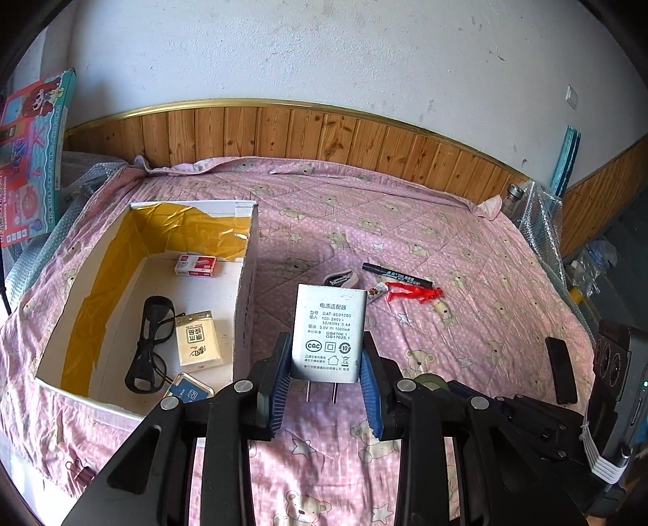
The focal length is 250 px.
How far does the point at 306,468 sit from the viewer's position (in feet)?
0.682

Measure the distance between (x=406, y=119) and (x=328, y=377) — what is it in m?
0.745

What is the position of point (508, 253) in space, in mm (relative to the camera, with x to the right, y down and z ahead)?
(590, -65, 630)

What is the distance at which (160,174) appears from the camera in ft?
1.922

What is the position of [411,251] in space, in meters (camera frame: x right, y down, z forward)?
(0.194, -0.049, 0.524)

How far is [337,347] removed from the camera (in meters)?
0.103

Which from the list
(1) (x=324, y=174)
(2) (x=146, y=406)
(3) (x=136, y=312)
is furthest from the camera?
(1) (x=324, y=174)

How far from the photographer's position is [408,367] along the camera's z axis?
1.066 ft

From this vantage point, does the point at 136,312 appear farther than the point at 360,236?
No

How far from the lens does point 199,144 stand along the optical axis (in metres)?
0.587

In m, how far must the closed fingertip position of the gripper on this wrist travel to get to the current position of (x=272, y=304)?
0.249

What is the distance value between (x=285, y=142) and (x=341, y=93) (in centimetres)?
21.2

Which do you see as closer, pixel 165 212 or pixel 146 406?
pixel 146 406

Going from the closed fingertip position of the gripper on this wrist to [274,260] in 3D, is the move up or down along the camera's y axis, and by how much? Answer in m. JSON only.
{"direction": "up", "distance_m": 0.059}

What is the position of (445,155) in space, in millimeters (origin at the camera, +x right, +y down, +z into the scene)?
(398, -385, 677)

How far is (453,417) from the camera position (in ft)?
0.207

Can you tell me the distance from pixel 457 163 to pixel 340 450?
33.69 inches

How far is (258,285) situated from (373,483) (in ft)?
1.077

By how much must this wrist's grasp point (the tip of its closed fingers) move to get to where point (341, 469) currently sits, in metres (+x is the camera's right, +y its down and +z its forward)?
(0.020, 0.183, 0.083)

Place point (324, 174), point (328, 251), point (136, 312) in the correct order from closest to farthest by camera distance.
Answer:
point (136, 312), point (328, 251), point (324, 174)

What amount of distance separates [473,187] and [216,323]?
3.008 ft

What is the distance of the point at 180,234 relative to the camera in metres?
0.357

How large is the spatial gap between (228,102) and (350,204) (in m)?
0.444

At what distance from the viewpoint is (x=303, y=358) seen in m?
0.102

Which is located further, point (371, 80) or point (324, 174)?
point (324, 174)

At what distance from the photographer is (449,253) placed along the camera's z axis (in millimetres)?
549

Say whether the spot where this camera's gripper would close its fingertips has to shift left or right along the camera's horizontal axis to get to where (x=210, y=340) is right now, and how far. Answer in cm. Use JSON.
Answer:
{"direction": "left", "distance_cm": 13.9}
